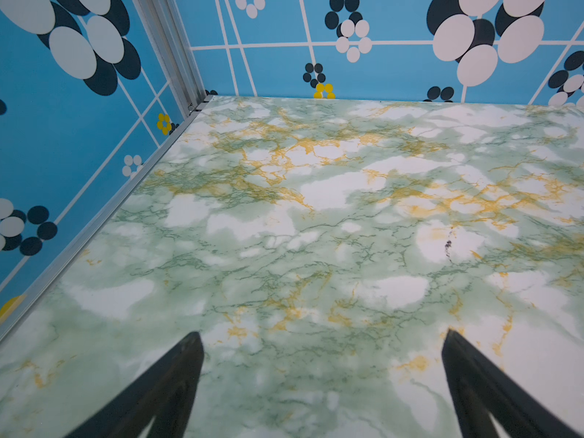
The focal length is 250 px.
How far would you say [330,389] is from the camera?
0.497 feet

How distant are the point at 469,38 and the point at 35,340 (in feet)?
1.79

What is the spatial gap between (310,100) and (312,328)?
0.32 meters

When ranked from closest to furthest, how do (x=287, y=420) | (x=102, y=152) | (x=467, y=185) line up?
(x=287, y=420), (x=467, y=185), (x=102, y=152)

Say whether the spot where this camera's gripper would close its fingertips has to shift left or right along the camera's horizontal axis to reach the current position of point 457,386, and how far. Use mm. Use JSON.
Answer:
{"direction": "right", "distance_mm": 45}

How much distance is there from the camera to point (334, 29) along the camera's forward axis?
0.34 meters

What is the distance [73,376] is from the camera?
177 mm

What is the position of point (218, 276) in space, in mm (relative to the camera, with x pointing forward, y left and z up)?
(207, 57, -42)

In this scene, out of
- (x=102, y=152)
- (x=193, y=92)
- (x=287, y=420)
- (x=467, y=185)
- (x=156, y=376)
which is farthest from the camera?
(x=193, y=92)

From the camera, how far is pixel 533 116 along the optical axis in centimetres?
29.8

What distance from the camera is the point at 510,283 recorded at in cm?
17.2

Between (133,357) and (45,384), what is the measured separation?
4.9 centimetres

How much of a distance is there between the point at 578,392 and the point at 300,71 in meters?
0.45

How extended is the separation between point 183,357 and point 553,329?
0.731 ft

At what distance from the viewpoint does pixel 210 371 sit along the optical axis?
167 millimetres

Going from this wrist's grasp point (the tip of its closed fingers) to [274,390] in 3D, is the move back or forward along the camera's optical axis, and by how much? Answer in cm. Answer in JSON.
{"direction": "forward", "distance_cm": 5.9}

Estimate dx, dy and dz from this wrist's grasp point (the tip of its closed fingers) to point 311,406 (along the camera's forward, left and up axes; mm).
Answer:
(52, -2, -56)

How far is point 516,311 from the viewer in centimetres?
16.0

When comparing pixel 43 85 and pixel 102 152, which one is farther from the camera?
pixel 102 152

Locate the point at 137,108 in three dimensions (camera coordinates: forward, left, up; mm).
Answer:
(370, 218, 149)

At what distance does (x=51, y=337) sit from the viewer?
19.5 centimetres

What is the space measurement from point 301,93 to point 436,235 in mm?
327

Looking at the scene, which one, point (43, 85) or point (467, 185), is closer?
point (467, 185)

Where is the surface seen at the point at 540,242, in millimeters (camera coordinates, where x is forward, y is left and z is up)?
(187, -213, -20)

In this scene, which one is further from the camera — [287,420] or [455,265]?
[455,265]

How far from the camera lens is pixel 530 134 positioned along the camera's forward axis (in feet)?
0.90

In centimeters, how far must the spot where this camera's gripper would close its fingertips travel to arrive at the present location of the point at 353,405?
7.8
